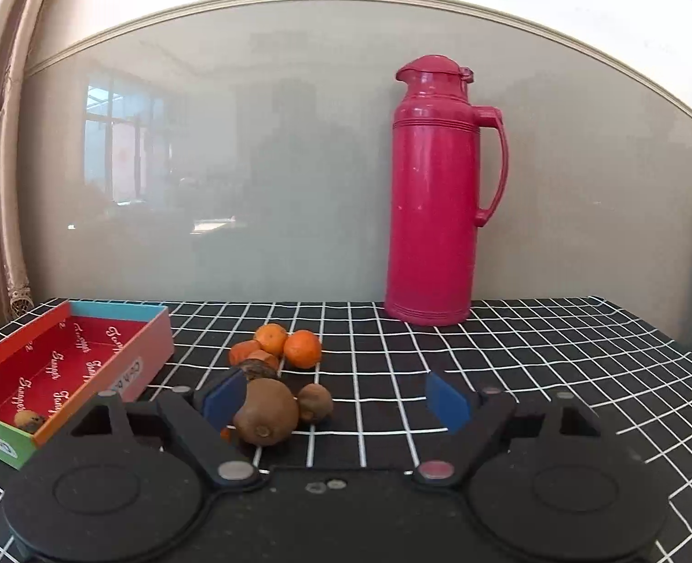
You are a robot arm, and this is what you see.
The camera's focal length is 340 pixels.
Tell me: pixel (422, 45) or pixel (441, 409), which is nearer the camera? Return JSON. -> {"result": "pixel (441, 409)"}
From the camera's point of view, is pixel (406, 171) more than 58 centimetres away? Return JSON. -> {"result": false}
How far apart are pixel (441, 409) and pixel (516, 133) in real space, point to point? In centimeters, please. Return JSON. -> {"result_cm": 57}
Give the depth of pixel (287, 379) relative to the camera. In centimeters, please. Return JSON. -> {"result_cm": 32}
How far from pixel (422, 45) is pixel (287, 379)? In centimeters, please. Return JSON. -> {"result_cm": 55}
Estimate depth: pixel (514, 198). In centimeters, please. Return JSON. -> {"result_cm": 54}
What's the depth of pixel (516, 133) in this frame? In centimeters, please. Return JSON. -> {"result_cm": 51}
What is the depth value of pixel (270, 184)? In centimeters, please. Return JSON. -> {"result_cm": 52}
